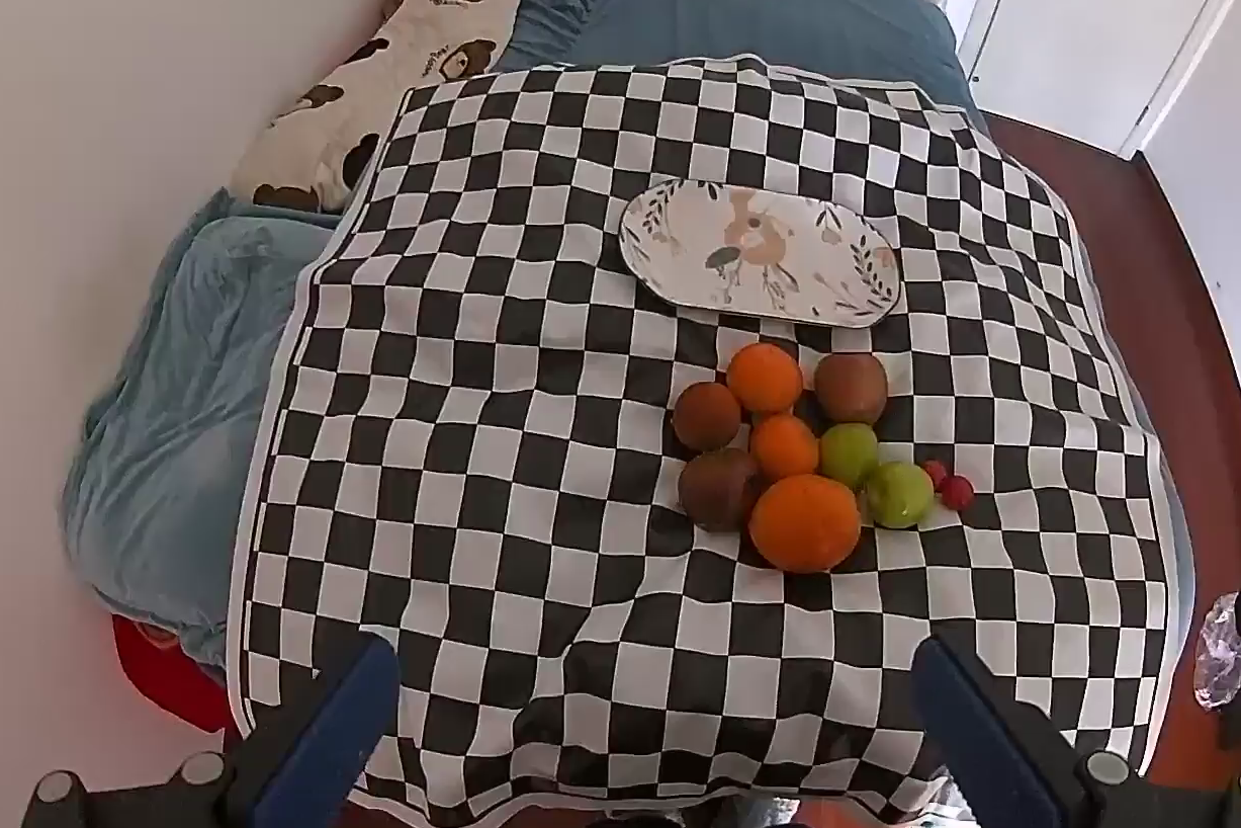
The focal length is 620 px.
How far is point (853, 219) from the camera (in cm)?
59.1
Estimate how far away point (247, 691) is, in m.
0.42
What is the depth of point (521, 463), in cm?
48.4
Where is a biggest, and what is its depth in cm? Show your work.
Position in the image: (805, 522)
Endpoints: (747, 524), (861, 524)
Apparent span = 861 - 747 = 114 px
Physical span ≈ 8.6 cm
Depth = focal length * physical span / apparent span = 620 * 8.6 / 114 = 46.8 cm
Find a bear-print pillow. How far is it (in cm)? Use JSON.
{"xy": [388, 70], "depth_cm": 108.4}
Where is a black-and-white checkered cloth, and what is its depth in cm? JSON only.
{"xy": [490, 414], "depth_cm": 49.8}
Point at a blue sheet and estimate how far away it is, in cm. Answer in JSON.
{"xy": [732, 19], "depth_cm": 124.1}
